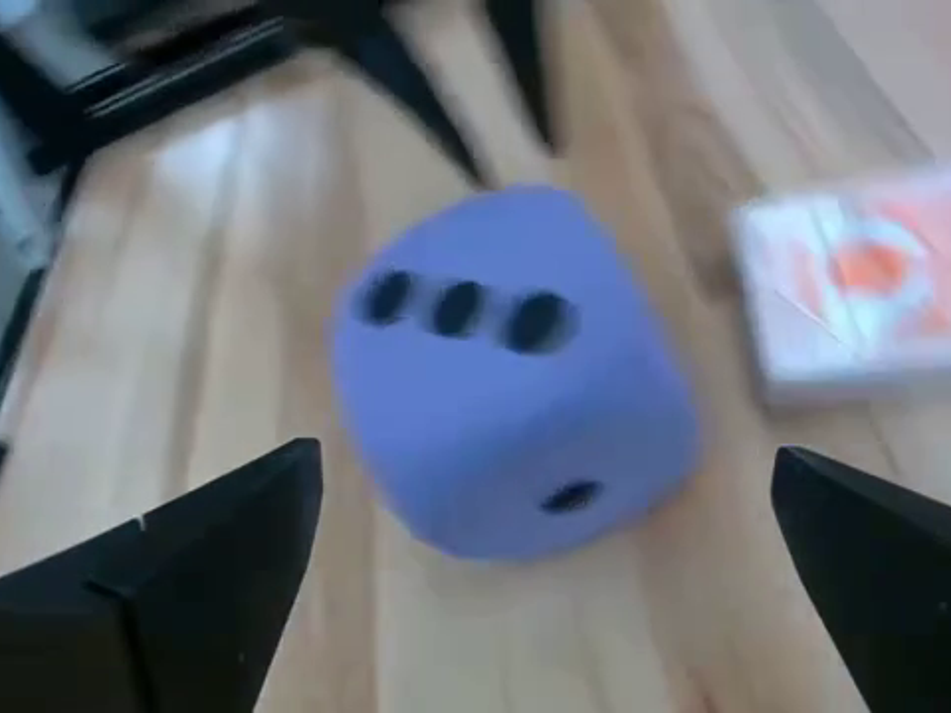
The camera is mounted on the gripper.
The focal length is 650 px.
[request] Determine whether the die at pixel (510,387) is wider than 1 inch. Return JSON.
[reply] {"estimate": true}
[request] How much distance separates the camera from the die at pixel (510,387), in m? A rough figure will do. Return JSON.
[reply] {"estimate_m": 0.14}
